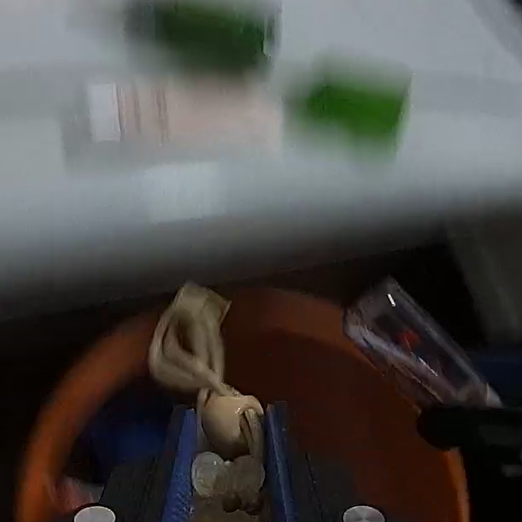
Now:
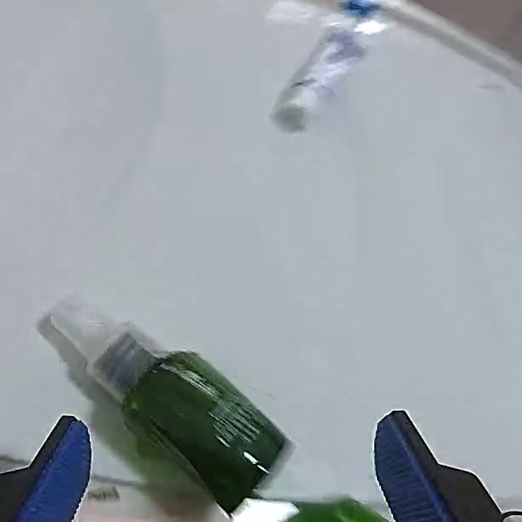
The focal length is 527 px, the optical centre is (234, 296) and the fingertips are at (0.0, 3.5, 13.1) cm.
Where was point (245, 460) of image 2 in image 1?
[255, 27]
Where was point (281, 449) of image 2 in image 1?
[274, 26]
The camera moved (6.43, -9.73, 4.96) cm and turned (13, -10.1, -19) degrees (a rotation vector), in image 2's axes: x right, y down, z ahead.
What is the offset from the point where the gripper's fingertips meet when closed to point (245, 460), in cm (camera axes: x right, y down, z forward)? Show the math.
Match in image 1: (255, 27)
Lens distortion: too large to triangulate
Depth ≈ 15.0 cm
Right of the camera ≈ 0.3 cm
Down from the camera ≈ 4.9 cm
From the fingertips = (right, down, depth) - fingertips = (0.3, 4.9, 15.0) - (0.0, 3.5, 13.1) = (0.3, 1.4, 1.9) cm
Between the fingers? no
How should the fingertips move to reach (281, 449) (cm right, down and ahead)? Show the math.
Match in image 1: (274, 26)
Lens distortion: too large to triangulate
Depth ≈ 15.8 cm
Right of the camera ≈ 1.4 cm
Down from the camera ≈ 4.8 cm
From the fingertips = (right, down, depth) - fingertips = (1.4, 4.8, 15.8) - (0.0, 3.5, 13.1) = (1.4, 1.3, 2.7) cm
Between the fingers? no
